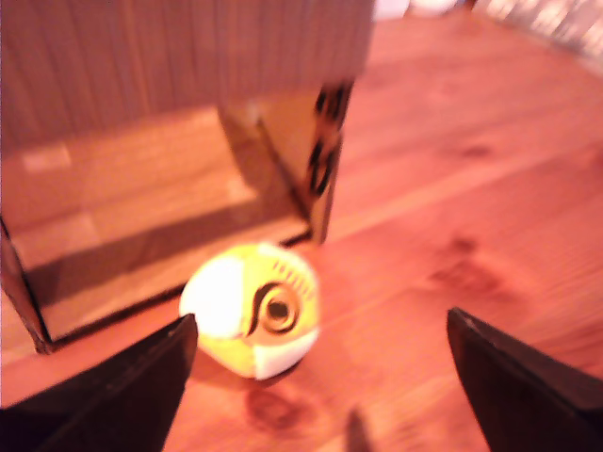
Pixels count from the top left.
Point (40, 310) to the footbag at pixel (252, 309), how far?
10.6 centimetres
How far are point (587, 244) and point (360, 314) from each other?
16.3 centimetres
Where along the depth axis is the footbag at pixel (252, 309), counting from the camera?
17.6 centimetres
How far into the scene is point (360, 314), counting from the camera?
22.5 centimetres
Please estimate how far point (131, 193) lies from point (263, 278).
11.6 centimetres
Is point (263, 278) nearer than 11 centimetres to the camera or not?
nope
